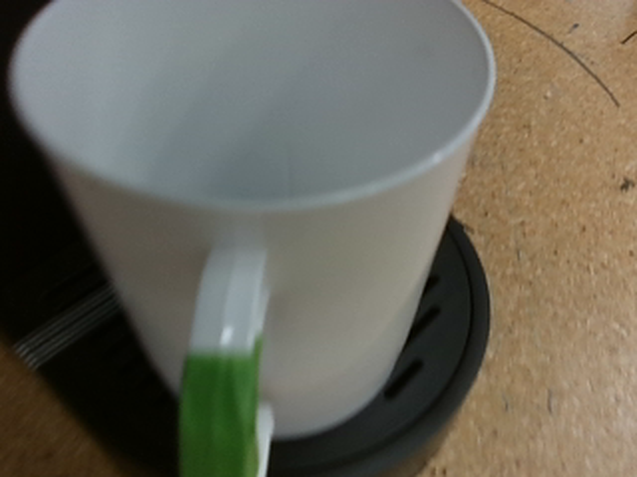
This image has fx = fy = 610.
<question>Need depth of the surface at column 417, row 88 from the camera. Answer in centimetres. Round it. Leave out the unit.</question>
<answer>12</answer>
<question>Distance of the surface at column 490, row 199 from camera < 50 centimetres? Return a boolean.</question>
<answer>True</answer>
<question>Work out how far the surface at column 584, row 301 is from the camera's viewpoint. Answer in centimetres. Round it. Leave out the unit.</question>
<answer>20</answer>
<question>Tell me how far it is between the surface at column 78, row 167 and the surface at column 442, row 320. Answer in centimetres. Round it. Leave out the unit.</question>
<answer>11</answer>
<question>The surface at column 552, row 398 — depth, in centimetres? Round it. Leave out the unit.</question>
<answer>18</answer>
<question>Which one's nearer, the surface at column 78, row 167 or the surface at column 442, row 320?</question>
<answer>surface at column 78, row 167</answer>
